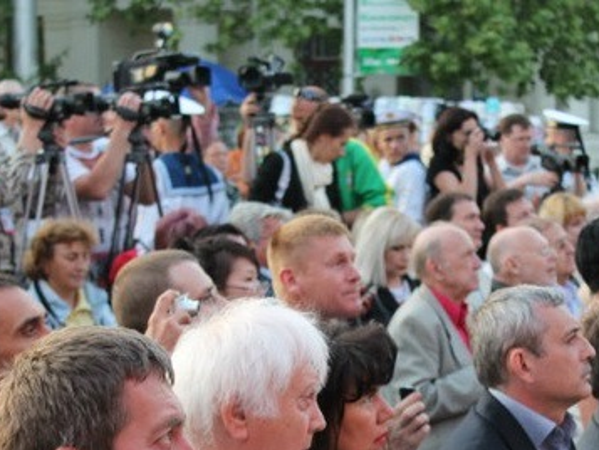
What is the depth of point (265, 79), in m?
11.141
